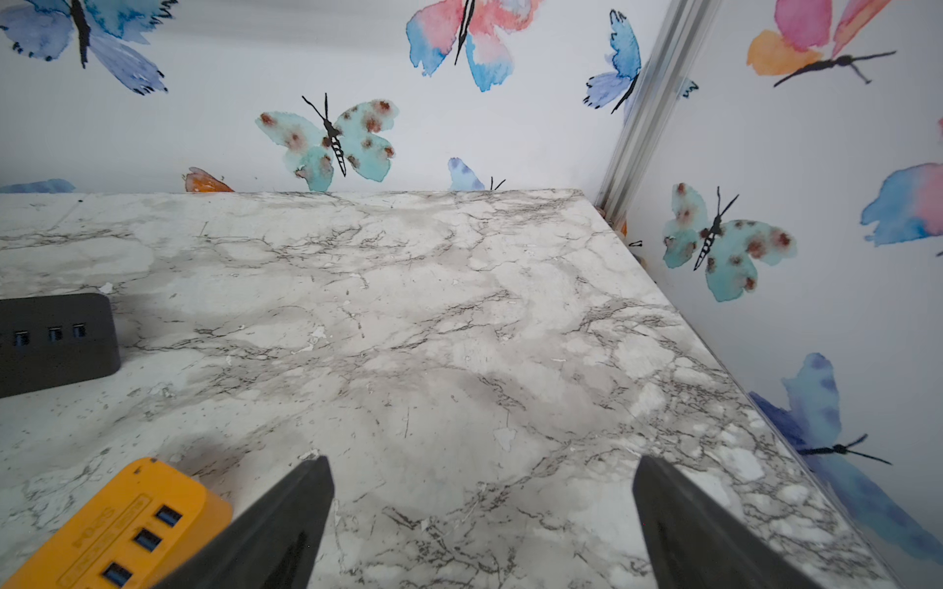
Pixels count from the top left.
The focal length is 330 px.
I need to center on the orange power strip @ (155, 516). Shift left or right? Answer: For the orange power strip @ (155, 516), it's left.
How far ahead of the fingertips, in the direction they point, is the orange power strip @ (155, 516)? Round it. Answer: Approximately 0.03 meters.
